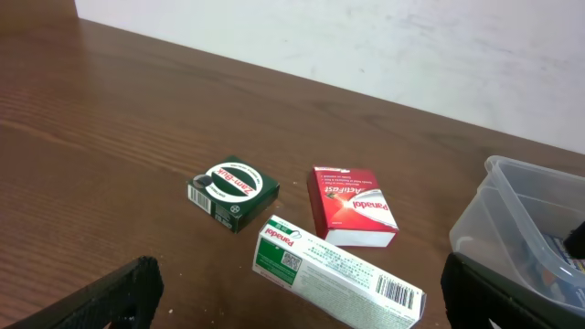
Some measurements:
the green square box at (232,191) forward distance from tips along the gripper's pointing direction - 16.9 centimetres
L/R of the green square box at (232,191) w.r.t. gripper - left
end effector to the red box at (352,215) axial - 16.1 centimetres
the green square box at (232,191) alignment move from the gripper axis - left 5.8 centimetres / down 7.3 centimetres
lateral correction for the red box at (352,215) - right
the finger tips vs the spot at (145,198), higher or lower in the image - lower
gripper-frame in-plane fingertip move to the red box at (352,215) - right 5.4 centimetres / down 9.4 centimetres
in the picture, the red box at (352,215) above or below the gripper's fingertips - above
